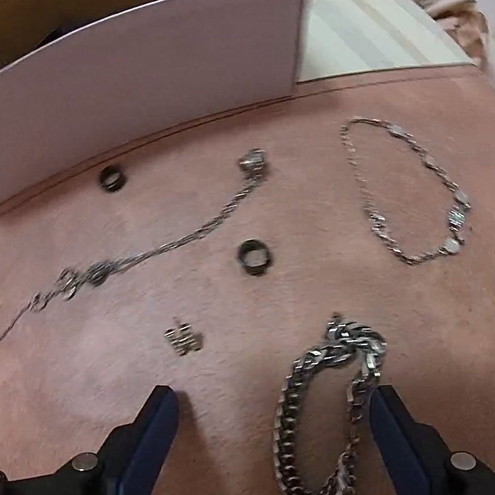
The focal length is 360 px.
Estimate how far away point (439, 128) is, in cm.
16.1
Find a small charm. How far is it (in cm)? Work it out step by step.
Location: (179, 336)
Edges: (169, 328), (196, 350)
Apparent size = √((196 - 169)² + (350 - 328)²) = 35 px
Physical size ≈ 1.3 cm
Distance = focal length · physical size / apparent size = 360 · 1.3 / 35 = 13.4 cm
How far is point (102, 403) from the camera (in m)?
0.122
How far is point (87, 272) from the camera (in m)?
0.135
